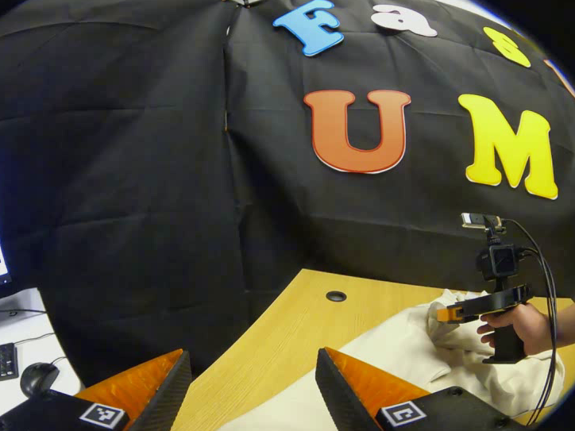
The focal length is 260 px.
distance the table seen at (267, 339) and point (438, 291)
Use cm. approximately 50 centimeters
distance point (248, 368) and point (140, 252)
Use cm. approximately 49 centimeters
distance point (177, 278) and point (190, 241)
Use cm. approximately 14 centimeters
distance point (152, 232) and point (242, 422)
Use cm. approximately 59 centimeters
